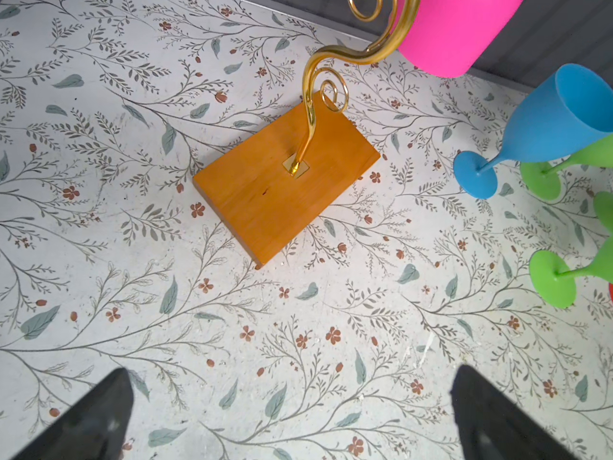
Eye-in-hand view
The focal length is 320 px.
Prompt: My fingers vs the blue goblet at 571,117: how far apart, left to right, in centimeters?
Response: About 28.2 centimeters right.

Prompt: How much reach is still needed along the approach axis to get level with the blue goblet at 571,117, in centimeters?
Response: Close to 26.2 centimeters.

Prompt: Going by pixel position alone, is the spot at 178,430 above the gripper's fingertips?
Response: No.

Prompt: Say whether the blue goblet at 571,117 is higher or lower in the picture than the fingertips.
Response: The blue goblet at 571,117 is higher in the picture.

